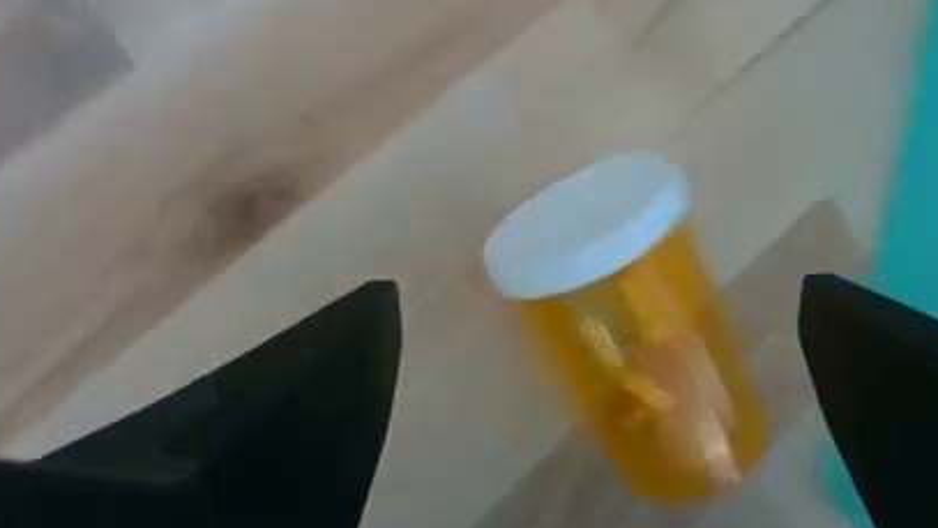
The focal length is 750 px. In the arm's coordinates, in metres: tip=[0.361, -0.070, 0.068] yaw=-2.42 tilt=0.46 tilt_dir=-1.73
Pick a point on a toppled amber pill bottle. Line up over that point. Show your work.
Toppled amber pill bottle: at (632, 328)
Spot straight below the gripper: (460, 243)
Offset right in the image: about 0.024 m
Offset up in the image: about -0.013 m
Image right, in the arm's axes = (cos(yaw), sin(yaw)) = (cos(-2.42), sin(-2.42)) = (-0.751, -0.661)
Image up, in the arm's axes = (-sin(yaw), cos(yaw)) = (0.661, -0.751)
Move = offset right * image right + offset up * image up = 0.024 * (-0.751, -0.661) + (-0.013) * (0.661, -0.751) = (-0.027, -0.006) m
New position = tip + move = (0.361, -0.070) + (-0.027, -0.006) = (0.334, -0.076) m
Distance to move = sqrt((-0.027)^2 + (-0.006)^2) = 0.028 m
Lined up to begin with (within 0.02 m)? 0.028 >= 0.02, so no
